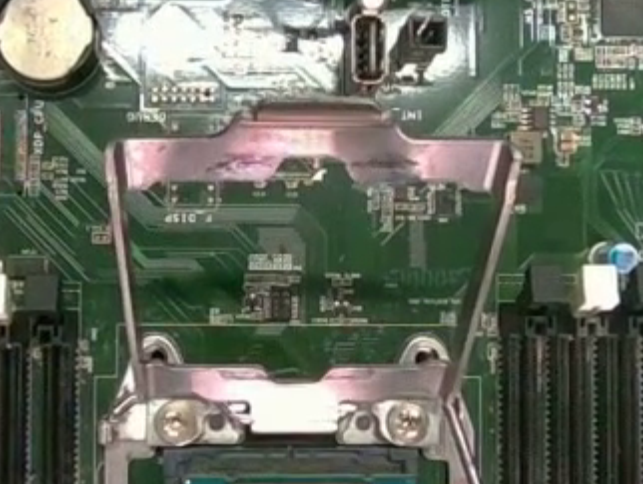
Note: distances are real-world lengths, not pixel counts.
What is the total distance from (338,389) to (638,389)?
0.06 metres

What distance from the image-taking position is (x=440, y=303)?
0.555 feet

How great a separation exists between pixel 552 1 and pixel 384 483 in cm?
10.9

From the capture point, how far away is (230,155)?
16.5cm

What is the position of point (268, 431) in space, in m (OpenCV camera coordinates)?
(-0.011, 0.038, 0.159)

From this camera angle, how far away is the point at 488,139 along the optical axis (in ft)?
0.57

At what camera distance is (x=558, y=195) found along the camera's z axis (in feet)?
0.57

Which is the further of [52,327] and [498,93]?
[498,93]

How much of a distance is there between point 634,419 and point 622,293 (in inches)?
1.10

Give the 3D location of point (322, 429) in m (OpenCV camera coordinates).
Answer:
(0.000, 0.038, 0.161)

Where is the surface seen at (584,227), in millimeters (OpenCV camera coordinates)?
(56, -3, 174)

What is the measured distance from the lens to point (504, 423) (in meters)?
0.17

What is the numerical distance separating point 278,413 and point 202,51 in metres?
0.08

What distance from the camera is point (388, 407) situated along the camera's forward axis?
0.16 m

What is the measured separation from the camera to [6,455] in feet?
0.51

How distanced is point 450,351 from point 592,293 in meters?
0.03

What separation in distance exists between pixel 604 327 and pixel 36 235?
117 mm

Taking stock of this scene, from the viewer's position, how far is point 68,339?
0.522 ft

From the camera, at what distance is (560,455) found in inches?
6.55
